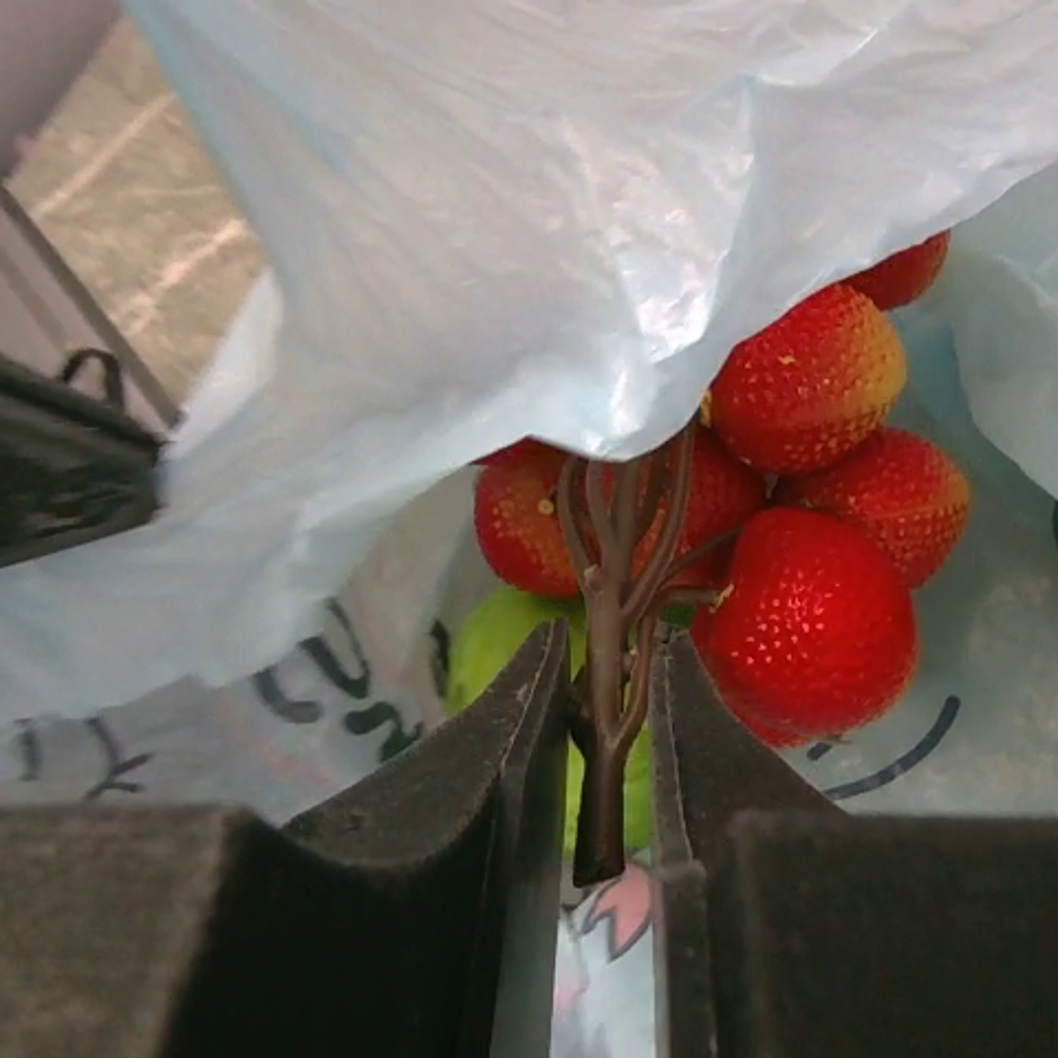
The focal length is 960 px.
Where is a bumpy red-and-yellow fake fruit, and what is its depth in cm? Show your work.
Position in the image: (803, 633)
Opposite edges: (732, 556), (887, 710)
Apparent size = √((887 - 732)² + (710 - 556)²) = 218 px
Real size ≈ 3.8 cm
Depth = focal length · real size / apparent size = 960 · 3.8 / 218 = 16.7 cm
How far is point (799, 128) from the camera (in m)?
0.113
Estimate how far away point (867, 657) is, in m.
0.162
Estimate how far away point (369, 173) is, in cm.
12.0
